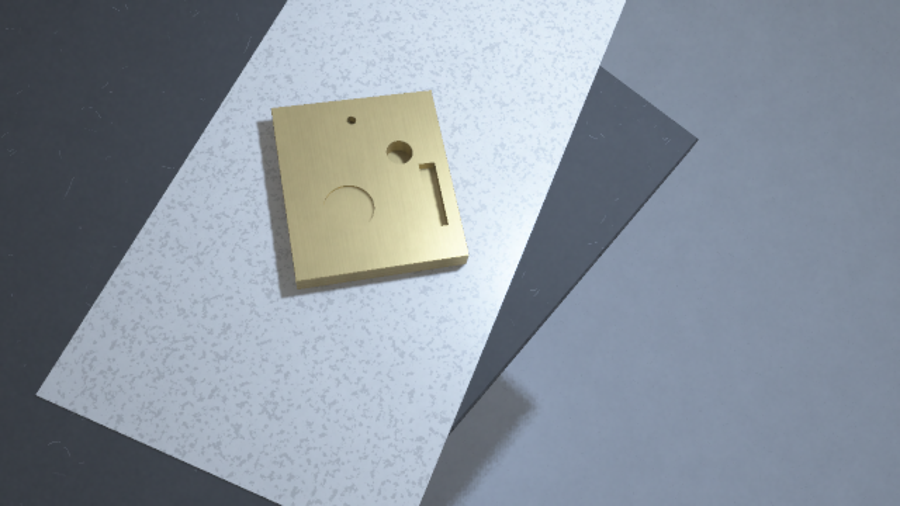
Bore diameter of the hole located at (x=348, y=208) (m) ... 0.05 m
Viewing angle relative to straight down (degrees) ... 23 deg
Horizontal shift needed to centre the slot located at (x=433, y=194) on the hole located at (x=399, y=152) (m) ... 0.05 m
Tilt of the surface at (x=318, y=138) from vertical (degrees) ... 90 deg
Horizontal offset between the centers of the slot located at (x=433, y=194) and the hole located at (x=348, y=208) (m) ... 0.08 m
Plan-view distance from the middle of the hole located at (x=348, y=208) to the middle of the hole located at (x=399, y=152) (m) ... 0.08 m
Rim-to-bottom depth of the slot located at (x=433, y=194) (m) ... 0.01 m
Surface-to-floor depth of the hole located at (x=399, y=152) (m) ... 0.02 m
